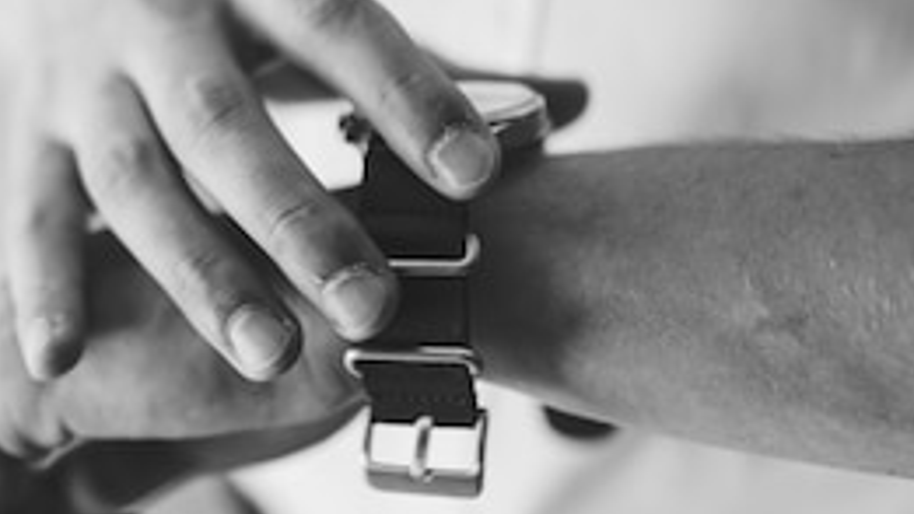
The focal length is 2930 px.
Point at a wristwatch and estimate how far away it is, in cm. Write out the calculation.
Pixel: (432, 305)
Edges: (411, 491), (464, 82)
Size in the image = √((464 - 411)² + (491 - 82)²) = 412 px
Physical size ≈ 8.5 cm
Depth = focal length · physical size / size in the image = 2930 · 8.5 / 412 = 60.4 cm
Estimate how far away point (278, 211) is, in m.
0.60
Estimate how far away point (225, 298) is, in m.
0.60
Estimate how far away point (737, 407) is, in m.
0.58
